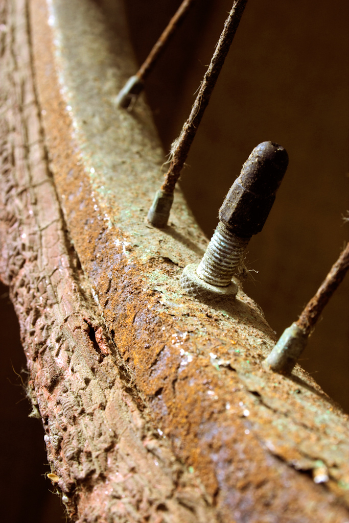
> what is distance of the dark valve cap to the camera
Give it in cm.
11.7 cm
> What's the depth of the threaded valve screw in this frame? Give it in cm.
12.0 cm
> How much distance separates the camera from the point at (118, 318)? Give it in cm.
13.1 cm
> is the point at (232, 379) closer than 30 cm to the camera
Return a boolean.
True
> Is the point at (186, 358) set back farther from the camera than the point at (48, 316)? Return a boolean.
False
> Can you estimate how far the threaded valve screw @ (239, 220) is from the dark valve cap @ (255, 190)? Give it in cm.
0.7 cm
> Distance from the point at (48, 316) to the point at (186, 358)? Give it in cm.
4.8 cm
